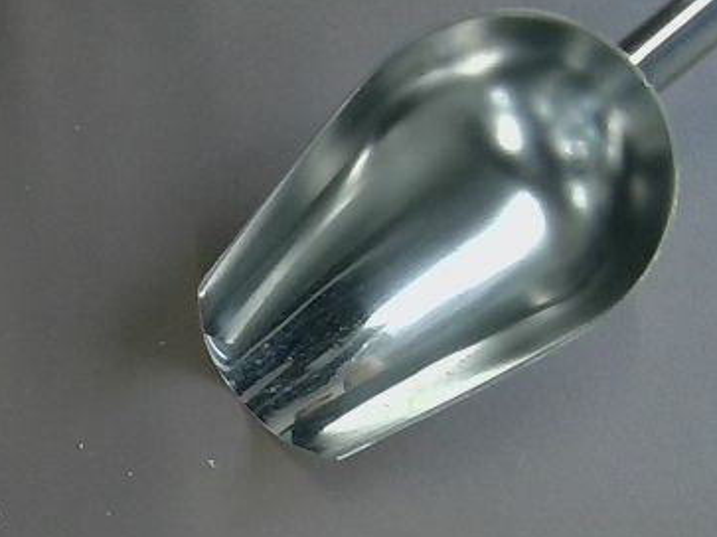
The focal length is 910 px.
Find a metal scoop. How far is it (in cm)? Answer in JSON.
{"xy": [449, 291], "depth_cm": 27.8}
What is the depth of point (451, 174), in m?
0.27
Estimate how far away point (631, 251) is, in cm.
27.0
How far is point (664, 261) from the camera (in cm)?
29.6
